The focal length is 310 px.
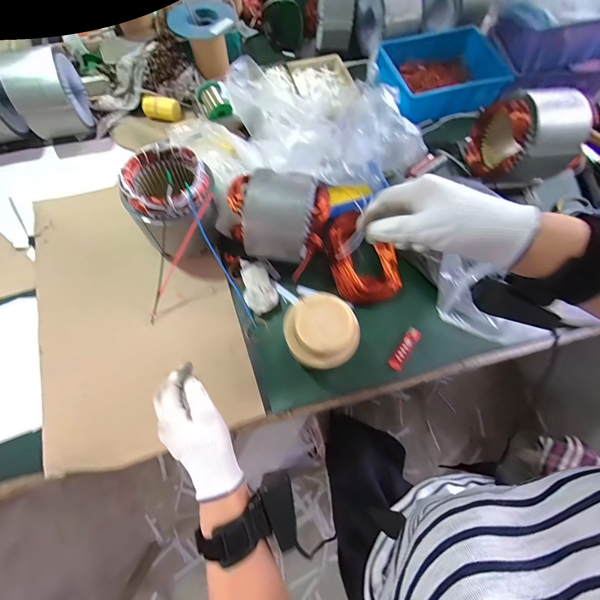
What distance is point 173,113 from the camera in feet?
2.578

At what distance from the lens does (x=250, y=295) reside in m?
0.578

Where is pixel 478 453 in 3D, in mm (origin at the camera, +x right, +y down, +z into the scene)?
(770, 664, 1316)

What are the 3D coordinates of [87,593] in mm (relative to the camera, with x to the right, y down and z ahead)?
(-781, 1081, 1114)

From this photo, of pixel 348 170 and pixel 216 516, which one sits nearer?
pixel 216 516

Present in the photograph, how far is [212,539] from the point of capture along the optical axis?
28.0 centimetres

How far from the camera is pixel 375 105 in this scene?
1.987 ft

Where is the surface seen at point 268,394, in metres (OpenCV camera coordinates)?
(-0.055, 0.168, 0.543)

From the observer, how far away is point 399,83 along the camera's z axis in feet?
2.478

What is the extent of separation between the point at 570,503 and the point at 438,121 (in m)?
0.918

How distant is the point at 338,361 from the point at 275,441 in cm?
73.5

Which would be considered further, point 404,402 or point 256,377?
point 404,402

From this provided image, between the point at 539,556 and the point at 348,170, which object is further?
the point at 348,170

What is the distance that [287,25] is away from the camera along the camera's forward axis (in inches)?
34.45

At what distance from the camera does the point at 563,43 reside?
2.442ft

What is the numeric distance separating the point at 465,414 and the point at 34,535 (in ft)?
5.982

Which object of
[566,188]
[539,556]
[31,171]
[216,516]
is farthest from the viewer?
[566,188]

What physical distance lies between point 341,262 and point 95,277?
19.46 inches

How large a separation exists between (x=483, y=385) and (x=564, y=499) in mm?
1472

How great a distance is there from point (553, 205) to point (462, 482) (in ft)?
2.351

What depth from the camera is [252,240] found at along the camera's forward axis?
0.539 m

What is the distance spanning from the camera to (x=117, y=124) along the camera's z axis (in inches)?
30.41

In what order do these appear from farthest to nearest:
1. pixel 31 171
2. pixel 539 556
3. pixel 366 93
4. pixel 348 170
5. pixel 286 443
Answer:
1. pixel 286 443
2. pixel 31 171
3. pixel 366 93
4. pixel 348 170
5. pixel 539 556
